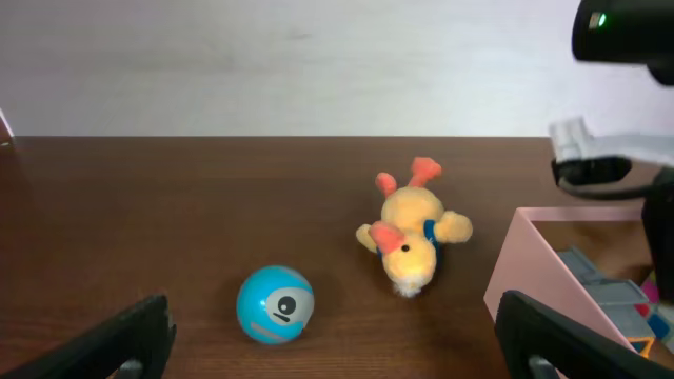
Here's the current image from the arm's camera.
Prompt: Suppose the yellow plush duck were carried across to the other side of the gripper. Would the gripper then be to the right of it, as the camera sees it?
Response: Yes.

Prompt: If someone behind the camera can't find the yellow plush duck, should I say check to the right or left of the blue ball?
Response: Right.

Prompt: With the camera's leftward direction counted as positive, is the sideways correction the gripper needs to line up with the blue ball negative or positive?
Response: Positive.

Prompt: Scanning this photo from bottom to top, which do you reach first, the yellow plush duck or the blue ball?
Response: The blue ball.

